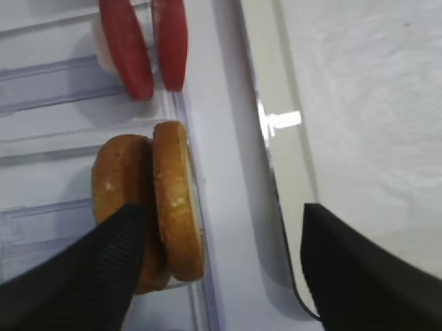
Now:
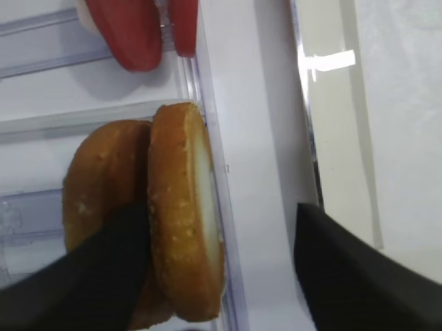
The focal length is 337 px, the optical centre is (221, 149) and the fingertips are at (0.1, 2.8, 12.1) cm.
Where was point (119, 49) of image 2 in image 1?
[128, 80]
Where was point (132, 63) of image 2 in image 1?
[136, 92]
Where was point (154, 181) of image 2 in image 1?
[158, 165]
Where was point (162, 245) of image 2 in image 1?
[165, 208]
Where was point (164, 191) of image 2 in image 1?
[166, 171]
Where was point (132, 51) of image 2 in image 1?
[137, 83]
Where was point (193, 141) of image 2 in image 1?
[184, 143]
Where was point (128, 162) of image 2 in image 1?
[136, 160]
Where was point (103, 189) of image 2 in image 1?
[122, 174]
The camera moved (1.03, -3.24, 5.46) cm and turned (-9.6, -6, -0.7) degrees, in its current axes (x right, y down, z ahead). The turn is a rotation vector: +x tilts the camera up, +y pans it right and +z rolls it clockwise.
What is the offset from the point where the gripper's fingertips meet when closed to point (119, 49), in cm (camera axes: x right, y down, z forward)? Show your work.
Match in image 1: (128, 80)
Lens distortion: small
Corrected for the turn = (128, 80) rotated by (9.6, 6, 0.7) degrees = (163, 20)
Disparity in x = 163 − 119 = 44 px
Pixels from centre = 163 − 221 = -58 px
Depth = (focal length × move right − pixels from centre × move ahead) ÷ disparity = (337 × 1.03 − (-58) × 5.46) ÷ 44 = (347.11 − (-316.68)) ÷ 44 = 663.79 ÷ 44 = 15.1 cm
Right of the camera = (x − centre x) × depth ÷ focal length = (119 − 221) × 15.1 ÷ 337 = -4.6 cm
Down from the camera = (y − centre y) × depth ÷ focal length = (49 − 149) × 15.1 ÷ 337 = -4.5 cm
From the fingertips = (right, down, depth) − fingertips = (-4.6, -4.5, 15.1) − (0.1, 2.8, 12.1) = (-4.7, -7.3, 3.0) cm
Between the fingers? no
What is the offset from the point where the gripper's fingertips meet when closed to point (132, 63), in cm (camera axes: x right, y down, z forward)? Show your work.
Match in image 1: (136, 92)
Lens distortion: small
Corrected for the turn = (136, 92) rotated by (9.6, 6, 0.7) degrees = (171, 33)
Disparity in x = 171 − 132 = 39 px
Pixels from centre = 171 − 221 = -50 px
Depth = (focal length × move right − pixels from centre × move ahead) ÷ disparity = (337 × 1.03 − (-50) × 5.46) ÷ 39 = (347.11 − (-273)) ÷ 39 = 620.11 ÷ 39 = 15.9 cm
Right of the camera = (x − centre x) × depth ÷ focal length = (132 − 221) × 15.9 ÷ 337 = -4.2 cm
Down from the camera = (y − centre y) × depth ÷ focal length = (63 − 149) × 15.9 ÷ 337 = -4.1 cm
From the fingertips = (right, down, depth) − fingertips = (-4.2, -4.1, 15.9) − (0.1, 2.8, 12.1) = (-4.3, -6.9, 3.8) cm
Between the fingers? no
